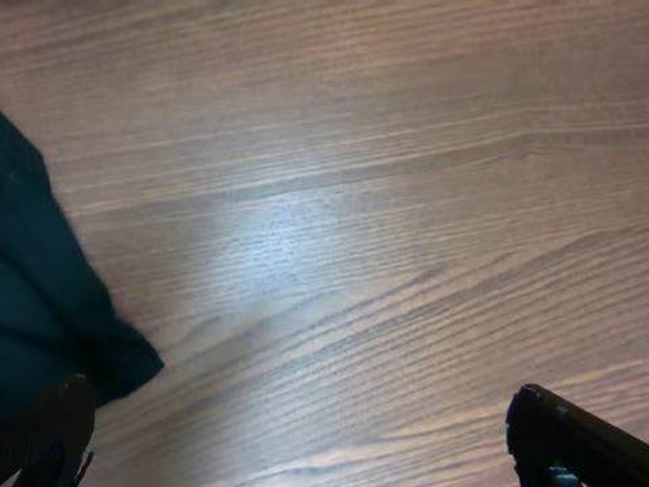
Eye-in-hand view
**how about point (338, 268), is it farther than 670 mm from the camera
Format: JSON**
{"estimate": false}

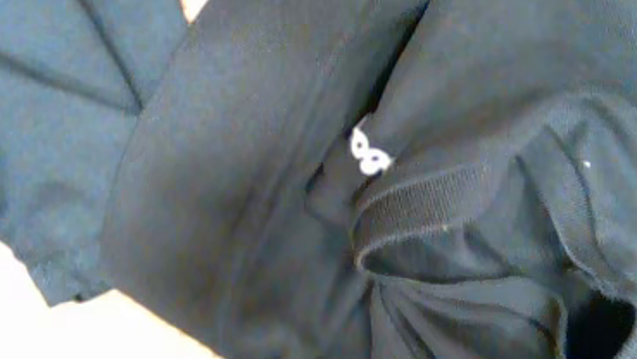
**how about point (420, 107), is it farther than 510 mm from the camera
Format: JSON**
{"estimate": false}

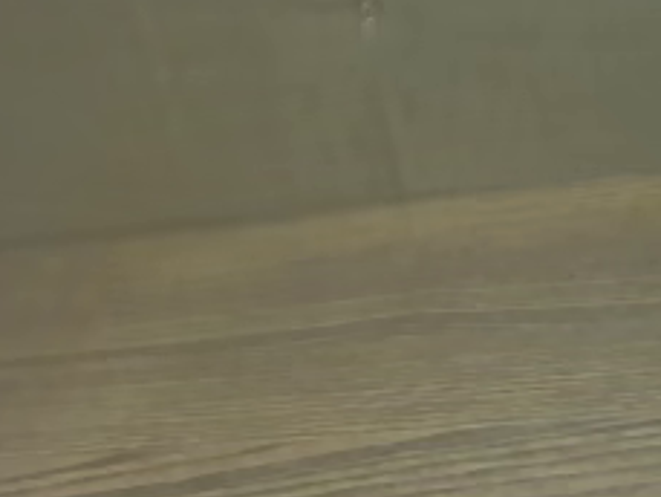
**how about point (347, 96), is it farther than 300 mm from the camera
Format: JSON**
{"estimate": true}

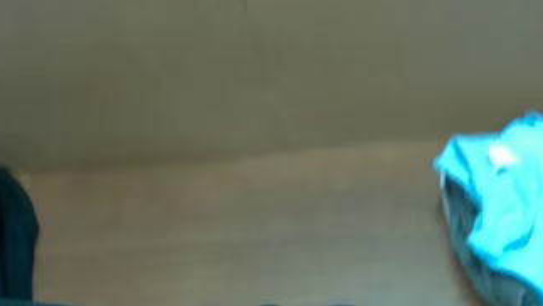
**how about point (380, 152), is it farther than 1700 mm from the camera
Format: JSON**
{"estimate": false}

